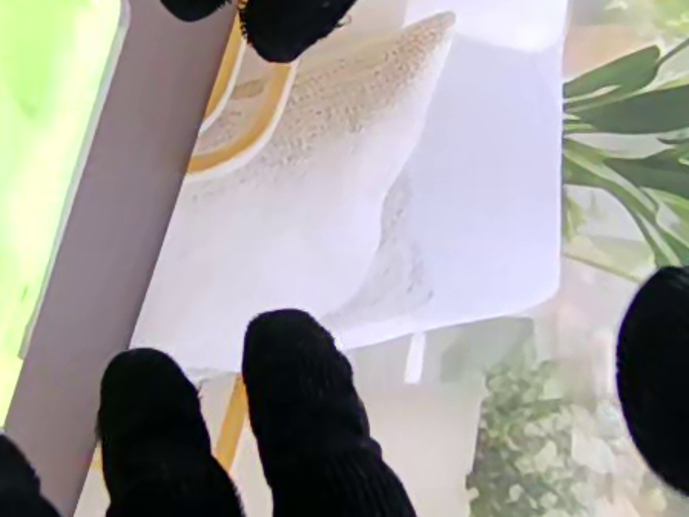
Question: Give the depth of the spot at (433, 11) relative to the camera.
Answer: Estimated at 18.0 inches.

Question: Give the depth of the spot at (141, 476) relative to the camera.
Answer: Estimated at 4.8 inches.

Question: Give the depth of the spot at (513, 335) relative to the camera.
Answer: Estimated at 15.1 inches.

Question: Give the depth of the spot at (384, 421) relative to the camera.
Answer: Estimated at 14.9 inches.

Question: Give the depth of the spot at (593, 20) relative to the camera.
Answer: Estimated at 18.2 inches.

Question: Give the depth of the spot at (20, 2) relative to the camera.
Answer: Estimated at 7.5 inches.

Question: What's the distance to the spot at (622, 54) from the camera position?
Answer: Its depth is about 17.7 inches.

